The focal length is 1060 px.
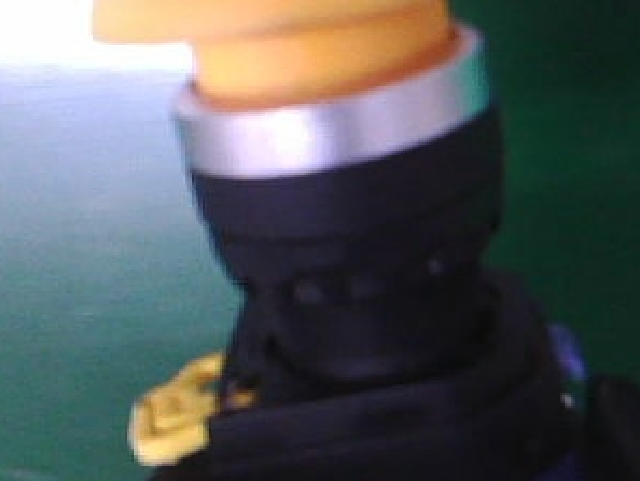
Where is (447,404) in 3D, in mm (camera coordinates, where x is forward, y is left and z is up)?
(94, -11, -14)

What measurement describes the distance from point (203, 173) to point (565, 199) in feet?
0.297

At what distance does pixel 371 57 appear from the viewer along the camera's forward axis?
8.9 cm

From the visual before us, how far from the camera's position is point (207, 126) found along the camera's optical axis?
0.092 meters

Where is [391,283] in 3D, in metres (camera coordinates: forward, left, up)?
(0.092, -0.006, -0.004)

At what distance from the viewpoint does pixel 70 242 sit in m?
0.183

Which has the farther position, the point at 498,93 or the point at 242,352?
the point at 498,93

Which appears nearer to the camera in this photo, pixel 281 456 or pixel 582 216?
pixel 281 456

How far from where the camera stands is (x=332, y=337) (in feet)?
0.315

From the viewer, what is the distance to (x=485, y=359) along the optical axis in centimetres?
9.7

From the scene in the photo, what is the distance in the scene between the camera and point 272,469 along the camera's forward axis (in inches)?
3.81

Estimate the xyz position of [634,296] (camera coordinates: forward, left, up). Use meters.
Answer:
(0.172, -0.052, -0.009)

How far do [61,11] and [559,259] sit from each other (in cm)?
9.1

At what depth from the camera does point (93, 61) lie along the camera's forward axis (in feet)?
0.580

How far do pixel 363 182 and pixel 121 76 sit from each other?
0.098m

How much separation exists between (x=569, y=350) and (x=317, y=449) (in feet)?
0.109

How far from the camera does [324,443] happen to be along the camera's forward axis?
9.6 cm

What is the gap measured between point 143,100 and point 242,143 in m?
0.090

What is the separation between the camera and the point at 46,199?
0.182m

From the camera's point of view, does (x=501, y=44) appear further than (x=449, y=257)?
Yes

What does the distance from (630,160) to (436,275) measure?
0.283 feet
